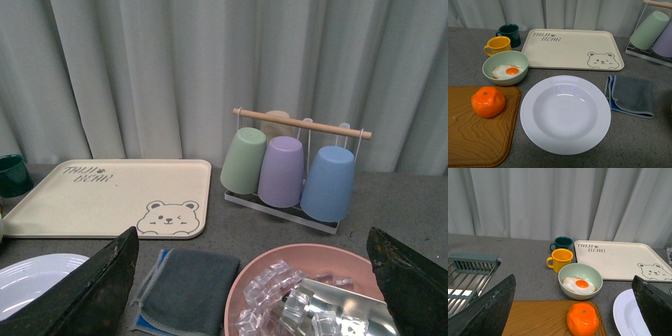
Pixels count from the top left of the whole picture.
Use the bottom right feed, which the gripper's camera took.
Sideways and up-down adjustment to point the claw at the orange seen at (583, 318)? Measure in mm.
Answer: 40 millimetres right; 206 millimetres down
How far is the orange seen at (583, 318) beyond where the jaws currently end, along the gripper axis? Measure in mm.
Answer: 112 millimetres
